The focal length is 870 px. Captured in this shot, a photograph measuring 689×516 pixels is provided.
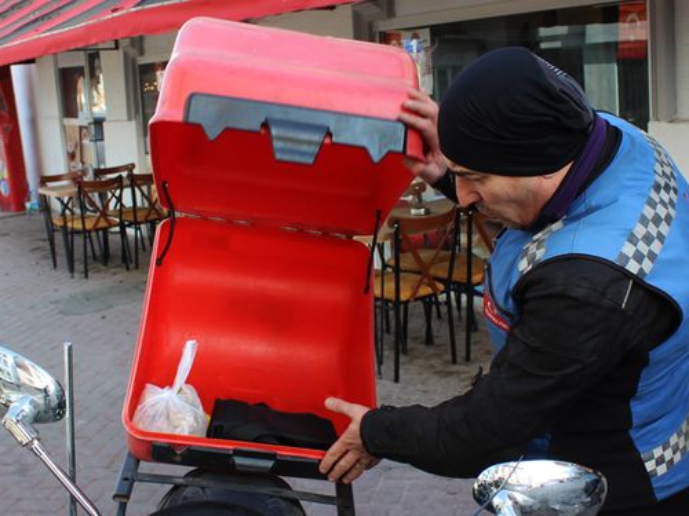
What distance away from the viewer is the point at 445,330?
671 cm

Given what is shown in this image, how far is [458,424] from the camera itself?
5.33 feet

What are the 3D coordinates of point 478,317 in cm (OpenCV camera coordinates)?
(109, 48, 700)

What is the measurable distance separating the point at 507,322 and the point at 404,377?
408cm

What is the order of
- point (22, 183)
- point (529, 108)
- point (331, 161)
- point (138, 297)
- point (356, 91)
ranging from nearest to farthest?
1. point (529, 108)
2. point (356, 91)
3. point (331, 161)
4. point (138, 297)
5. point (22, 183)

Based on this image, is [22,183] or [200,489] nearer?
[200,489]

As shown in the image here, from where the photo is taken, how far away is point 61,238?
38.6ft

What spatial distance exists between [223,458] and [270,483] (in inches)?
6.6

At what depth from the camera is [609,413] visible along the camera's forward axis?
166 centimetres

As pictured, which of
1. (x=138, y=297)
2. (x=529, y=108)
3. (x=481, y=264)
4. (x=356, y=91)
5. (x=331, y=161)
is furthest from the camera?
(x=138, y=297)

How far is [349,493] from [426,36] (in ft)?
17.9

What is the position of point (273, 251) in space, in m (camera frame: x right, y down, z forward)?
(-0.25, -0.02, 3.14)

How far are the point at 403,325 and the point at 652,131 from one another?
2235 millimetres

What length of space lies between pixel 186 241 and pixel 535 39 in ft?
13.1

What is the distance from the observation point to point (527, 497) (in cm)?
137

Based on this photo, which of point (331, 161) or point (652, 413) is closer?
point (652, 413)

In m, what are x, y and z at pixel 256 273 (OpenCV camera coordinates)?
(-0.32, 0.06, 3.19)

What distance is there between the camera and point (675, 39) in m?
5.16

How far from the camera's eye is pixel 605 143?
165 centimetres

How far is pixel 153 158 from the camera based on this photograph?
256cm

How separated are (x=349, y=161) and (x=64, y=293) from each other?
674 cm

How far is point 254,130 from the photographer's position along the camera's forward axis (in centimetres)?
200

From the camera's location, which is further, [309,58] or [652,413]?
[309,58]
